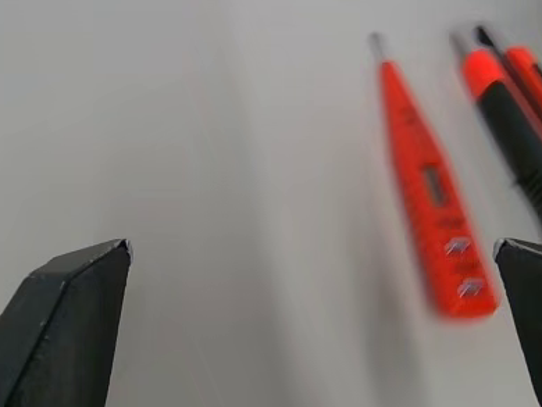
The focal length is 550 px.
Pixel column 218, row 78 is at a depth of 19.7cm.
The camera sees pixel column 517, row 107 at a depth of 20.7cm.
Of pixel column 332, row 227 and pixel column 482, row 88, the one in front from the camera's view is pixel column 332, row 227.
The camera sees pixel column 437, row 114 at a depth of 20.5cm.
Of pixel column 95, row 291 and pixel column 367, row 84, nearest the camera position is pixel column 95, row 291.
